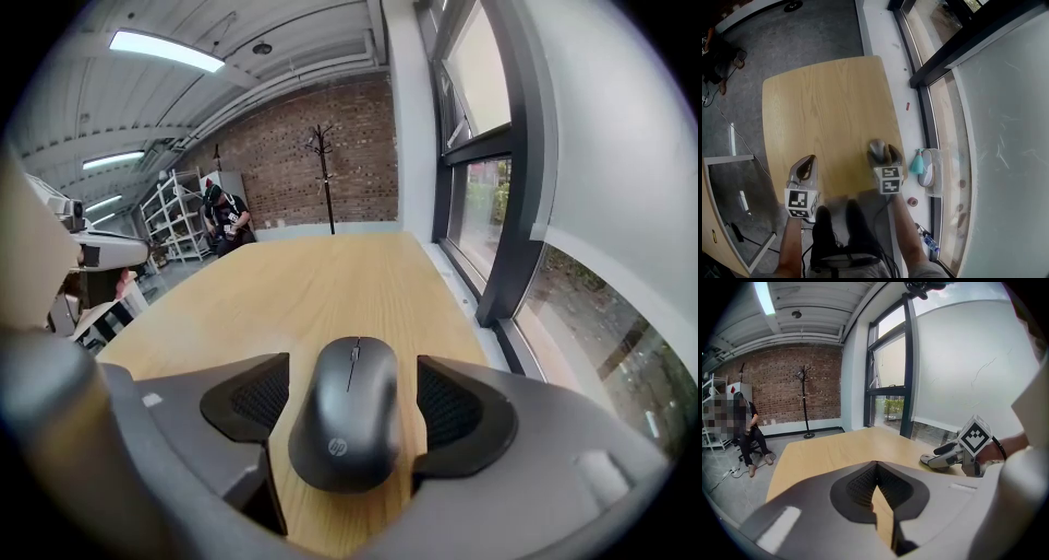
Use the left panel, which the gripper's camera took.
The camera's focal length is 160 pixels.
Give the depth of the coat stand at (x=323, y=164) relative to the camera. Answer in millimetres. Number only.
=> 1893
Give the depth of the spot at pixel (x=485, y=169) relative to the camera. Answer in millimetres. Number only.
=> 702
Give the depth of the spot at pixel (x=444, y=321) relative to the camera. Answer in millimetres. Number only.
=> 158
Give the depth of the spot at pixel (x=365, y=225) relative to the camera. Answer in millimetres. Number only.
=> 2492
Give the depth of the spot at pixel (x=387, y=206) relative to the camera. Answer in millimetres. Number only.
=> 2281
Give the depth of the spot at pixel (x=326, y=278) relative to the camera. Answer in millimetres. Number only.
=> 266
